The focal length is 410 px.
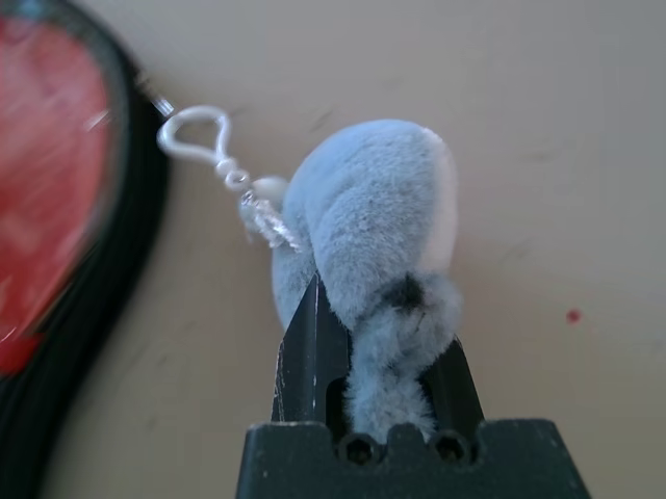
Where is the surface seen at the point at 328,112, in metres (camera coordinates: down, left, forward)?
(-0.057, 0.000, 0.169)

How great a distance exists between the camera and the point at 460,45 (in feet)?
0.563

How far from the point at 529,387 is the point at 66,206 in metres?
0.181

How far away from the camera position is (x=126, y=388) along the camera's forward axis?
0.478ft

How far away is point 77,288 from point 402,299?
4.52 inches

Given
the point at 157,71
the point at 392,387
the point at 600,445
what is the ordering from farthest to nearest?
the point at 157,71 > the point at 600,445 > the point at 392,387

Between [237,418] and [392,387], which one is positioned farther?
[237,418]

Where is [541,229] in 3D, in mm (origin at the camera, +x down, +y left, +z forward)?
(-7, -78, 148)

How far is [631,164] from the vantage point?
151 millimetres

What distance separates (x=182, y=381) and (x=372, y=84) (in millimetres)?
138

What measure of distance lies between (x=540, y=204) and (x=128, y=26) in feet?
0.652

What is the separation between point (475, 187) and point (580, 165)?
0.040 meters

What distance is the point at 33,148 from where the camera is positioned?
168 millimetres

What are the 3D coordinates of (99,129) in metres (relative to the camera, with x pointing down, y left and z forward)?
(-0.049, 0.093, 0.166)

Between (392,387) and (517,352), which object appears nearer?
(392,387)

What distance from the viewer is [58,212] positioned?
157mm

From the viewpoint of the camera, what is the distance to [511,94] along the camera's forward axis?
0.536 feet

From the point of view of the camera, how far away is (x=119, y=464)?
139mm

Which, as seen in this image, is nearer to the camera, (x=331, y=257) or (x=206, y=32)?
(x=331, y=257)

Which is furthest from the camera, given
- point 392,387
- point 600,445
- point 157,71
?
point 157,71

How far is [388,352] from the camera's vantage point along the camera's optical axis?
83 mm

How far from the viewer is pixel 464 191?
0.155 meters

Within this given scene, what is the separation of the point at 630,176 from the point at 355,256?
12.3cm
